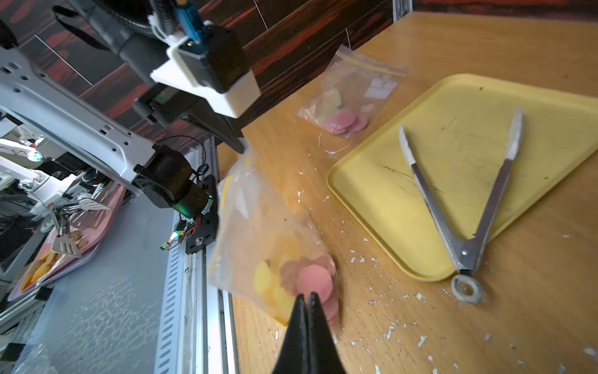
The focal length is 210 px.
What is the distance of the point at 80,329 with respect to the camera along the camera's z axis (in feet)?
1.356

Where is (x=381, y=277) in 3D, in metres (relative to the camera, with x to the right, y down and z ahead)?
(0.093, 0.101, 0.247)

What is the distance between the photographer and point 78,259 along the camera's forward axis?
561 millimetres

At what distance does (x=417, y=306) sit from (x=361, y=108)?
360 mm

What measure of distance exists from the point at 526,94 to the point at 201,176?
0.650 m

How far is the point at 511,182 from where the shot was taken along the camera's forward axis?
0.814ft

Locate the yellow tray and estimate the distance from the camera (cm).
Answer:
[372,201], 31.1 cm

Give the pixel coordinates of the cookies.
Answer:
[313,282]

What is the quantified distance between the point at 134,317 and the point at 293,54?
0.714 metres

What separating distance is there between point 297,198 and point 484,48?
1.483 ft

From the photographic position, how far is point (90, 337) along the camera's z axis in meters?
0.388

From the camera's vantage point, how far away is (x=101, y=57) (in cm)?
50.0

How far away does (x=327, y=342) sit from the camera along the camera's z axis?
67 millimetres

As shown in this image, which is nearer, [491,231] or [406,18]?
[491,231]

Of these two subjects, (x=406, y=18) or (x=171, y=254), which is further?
(x=406, y=18)

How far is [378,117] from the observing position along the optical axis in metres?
0.415

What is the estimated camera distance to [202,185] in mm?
505

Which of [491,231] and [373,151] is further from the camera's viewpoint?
[373,151]

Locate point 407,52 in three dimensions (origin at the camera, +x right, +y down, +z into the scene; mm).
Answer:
(256, -302, 510)
